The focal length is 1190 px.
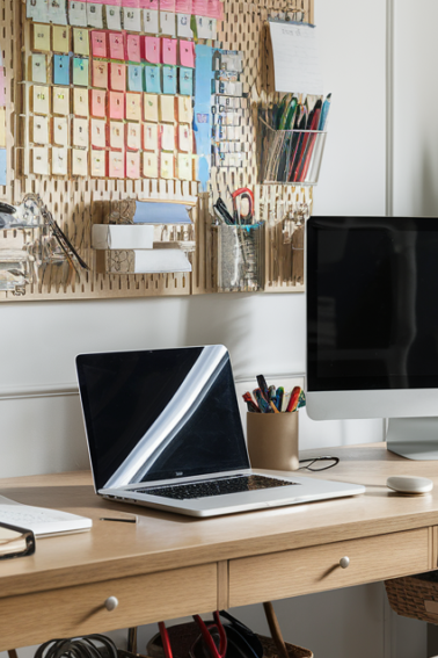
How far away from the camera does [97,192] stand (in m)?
2.57

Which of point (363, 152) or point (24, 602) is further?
point (363, 152)

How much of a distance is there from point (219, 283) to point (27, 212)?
1.62 feet

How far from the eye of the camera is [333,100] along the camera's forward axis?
295cm

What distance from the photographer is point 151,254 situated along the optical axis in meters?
2.58

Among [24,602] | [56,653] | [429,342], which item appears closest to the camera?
[24,602]

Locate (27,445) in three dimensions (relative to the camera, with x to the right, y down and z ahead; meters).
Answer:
(-0.40, 0.24, 2.51)

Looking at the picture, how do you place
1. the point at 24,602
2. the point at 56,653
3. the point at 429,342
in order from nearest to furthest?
1. the point at 24,602
2. the point at 56,653
3. the point at 429,342

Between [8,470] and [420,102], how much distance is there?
1.46 meters

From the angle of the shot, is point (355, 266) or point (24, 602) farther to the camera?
point (355, 266)

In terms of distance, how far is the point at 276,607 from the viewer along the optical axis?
2893mm

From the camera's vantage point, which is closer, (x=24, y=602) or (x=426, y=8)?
(x=24, y=602)

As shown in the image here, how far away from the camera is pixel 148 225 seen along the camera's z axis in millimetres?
2568

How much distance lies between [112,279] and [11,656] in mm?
855

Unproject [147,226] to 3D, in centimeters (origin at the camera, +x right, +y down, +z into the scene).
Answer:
(-15, -22, 256)

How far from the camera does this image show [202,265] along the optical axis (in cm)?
273

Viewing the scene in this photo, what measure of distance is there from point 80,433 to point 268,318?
57cm

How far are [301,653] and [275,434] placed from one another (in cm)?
45

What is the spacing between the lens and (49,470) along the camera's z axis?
255 cm

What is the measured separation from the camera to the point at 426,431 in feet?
9.02

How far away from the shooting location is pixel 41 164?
8.14 feet

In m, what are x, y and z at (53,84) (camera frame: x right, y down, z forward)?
(-0.35, -0.52, 2.49)

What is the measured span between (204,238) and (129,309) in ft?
0.84
